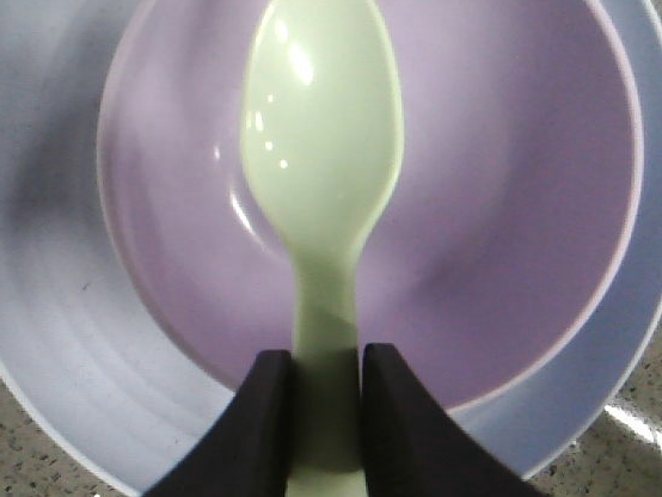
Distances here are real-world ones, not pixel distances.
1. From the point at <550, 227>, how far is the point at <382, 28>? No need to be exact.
around 8 cm
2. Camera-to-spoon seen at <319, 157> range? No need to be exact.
around 14 cm
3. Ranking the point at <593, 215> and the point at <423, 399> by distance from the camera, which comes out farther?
the point at <593, 215>
